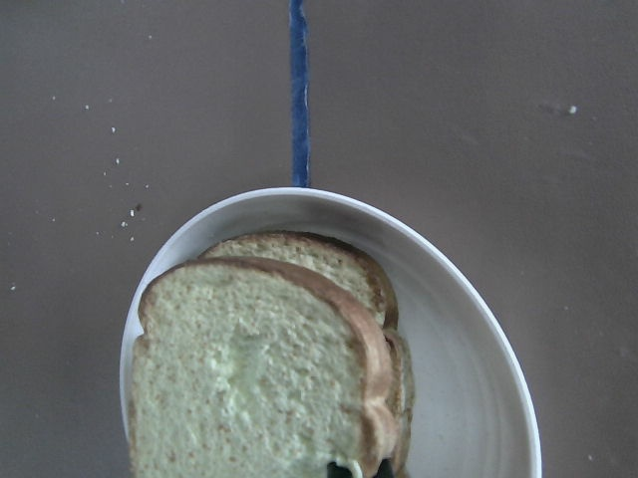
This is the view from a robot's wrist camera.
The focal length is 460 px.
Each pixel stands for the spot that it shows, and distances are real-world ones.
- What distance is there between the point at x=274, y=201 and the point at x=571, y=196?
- Estimated: 0.124 m.
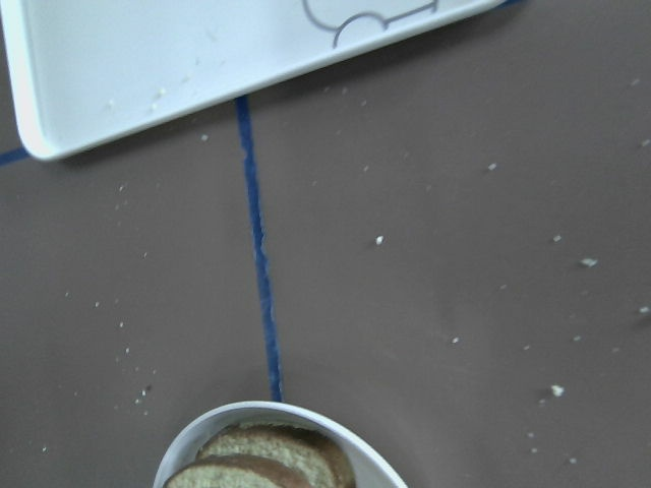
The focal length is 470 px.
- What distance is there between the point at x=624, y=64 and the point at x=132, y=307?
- Estimated: 0.338 m.
